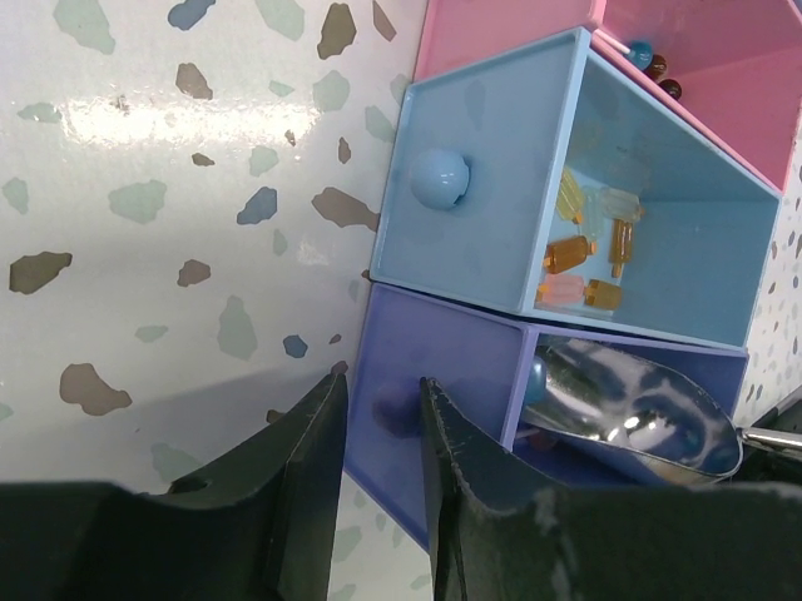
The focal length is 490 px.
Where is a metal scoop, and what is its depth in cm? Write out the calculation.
Position in the image: (628, 410)
Edge pixels: (630, 475), (682, 375)
Size in pixels = √((682 - 630)² + (475 - 375)²) = 113 px
Real size ≈ 5.3 cm
Depth = focal length × real size / size in pixels = 490 × 5.3 / 113 = 23.0 cm
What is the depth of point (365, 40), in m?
0.170
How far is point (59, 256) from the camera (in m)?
0.128
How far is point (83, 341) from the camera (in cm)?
13.4
